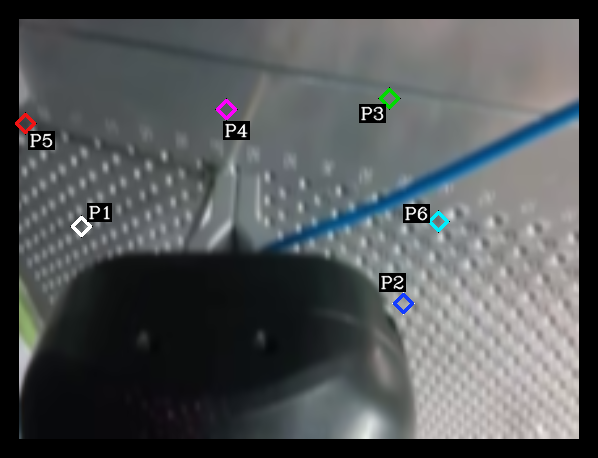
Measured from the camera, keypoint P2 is 35.9 cm away.
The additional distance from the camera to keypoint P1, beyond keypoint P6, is 8.0 cm.
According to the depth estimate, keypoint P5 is 29.7 cm from the camera.
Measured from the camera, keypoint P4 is 25.7 cm away.
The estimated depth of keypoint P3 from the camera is 23.3 cm.
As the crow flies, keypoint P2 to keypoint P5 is 25.8 cm.
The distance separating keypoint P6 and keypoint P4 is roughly 12.8 cm.
